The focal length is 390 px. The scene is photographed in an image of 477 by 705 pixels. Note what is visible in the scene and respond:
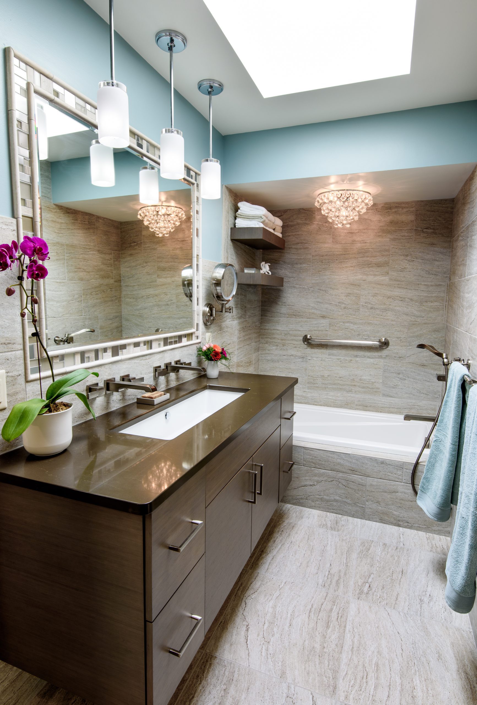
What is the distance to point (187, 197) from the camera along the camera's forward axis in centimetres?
221

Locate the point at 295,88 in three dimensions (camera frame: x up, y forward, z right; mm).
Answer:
(1386, 2070, 301)

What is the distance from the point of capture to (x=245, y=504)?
5.38ft

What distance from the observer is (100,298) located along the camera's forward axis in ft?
5.25

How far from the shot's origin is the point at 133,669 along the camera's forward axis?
99 cm

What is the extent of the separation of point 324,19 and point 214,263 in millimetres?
1347

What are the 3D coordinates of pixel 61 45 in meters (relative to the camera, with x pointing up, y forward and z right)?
(1.05, 1.34, -0.61)

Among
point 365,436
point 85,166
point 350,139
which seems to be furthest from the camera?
point 365,436

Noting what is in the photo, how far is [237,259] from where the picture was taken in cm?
301

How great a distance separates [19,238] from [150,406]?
82cm

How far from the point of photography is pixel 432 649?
1538mm

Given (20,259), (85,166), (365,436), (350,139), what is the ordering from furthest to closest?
(365,436) → (350,139) → (85,166) → (20,259)

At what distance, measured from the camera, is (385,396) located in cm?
329

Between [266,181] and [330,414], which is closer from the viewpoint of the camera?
[266,181]

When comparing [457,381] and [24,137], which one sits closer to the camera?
[24,137]

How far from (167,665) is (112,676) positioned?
14 centimetres

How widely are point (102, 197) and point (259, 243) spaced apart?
171 cm

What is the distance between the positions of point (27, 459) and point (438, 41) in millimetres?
2269

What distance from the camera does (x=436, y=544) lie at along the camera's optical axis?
2211mm

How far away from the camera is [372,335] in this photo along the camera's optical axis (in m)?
3.30

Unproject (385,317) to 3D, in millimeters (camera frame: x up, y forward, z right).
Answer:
(285, 3250, 1213)

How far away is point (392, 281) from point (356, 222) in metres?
0.57

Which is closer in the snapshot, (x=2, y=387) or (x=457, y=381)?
(x=2, y=387)
